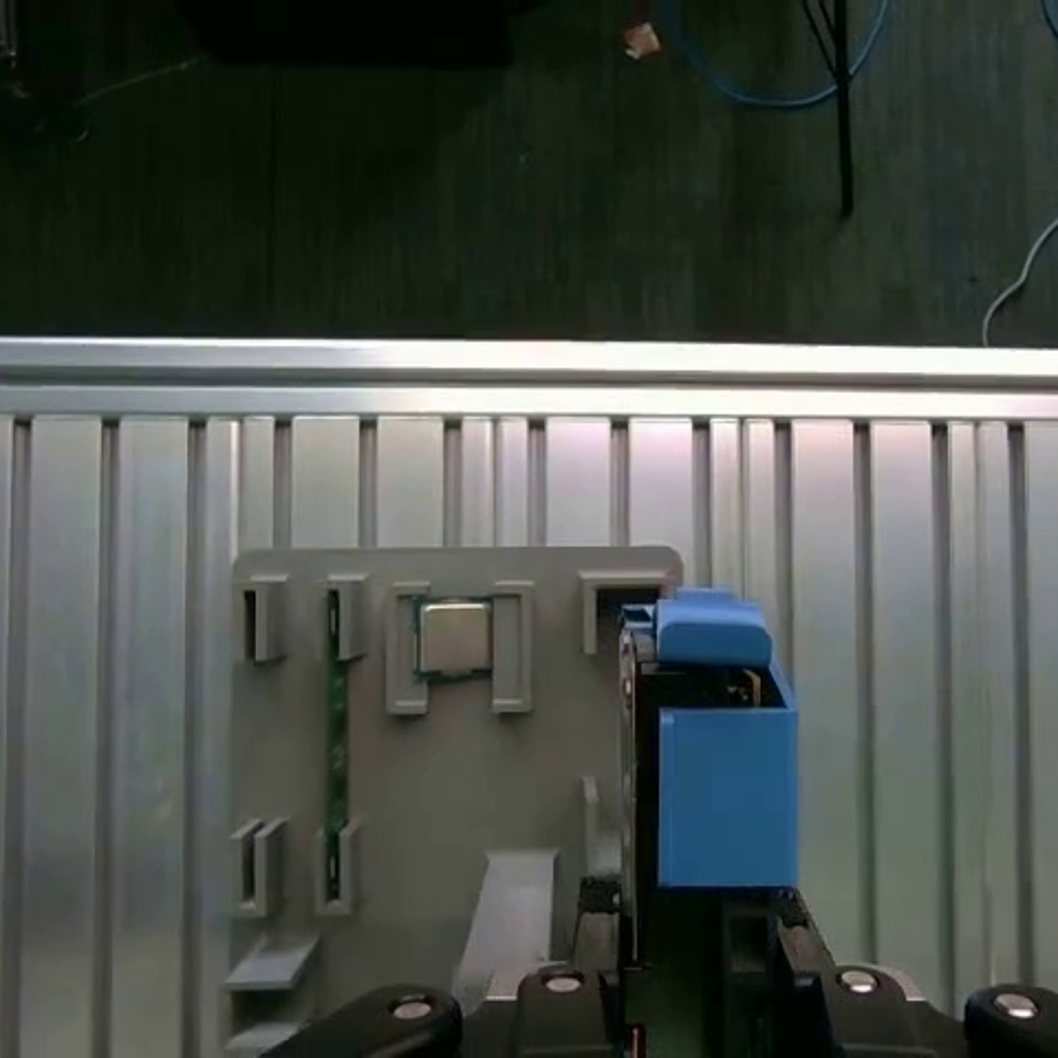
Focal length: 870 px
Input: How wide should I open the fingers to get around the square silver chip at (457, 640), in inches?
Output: 1.2 inches wide.
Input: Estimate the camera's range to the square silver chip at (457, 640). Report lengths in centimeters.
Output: It's roughly 39.2 centimeters from the lens.
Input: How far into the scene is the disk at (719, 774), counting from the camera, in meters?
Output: I'd estimate 0.123 meters.
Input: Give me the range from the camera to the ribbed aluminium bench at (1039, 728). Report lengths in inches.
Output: That's 16.8 inches.
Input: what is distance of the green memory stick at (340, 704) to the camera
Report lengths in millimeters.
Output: The depth is 387 millimeters.
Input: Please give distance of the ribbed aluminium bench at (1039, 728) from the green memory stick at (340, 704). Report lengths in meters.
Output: They're about 0.334 meters apart.
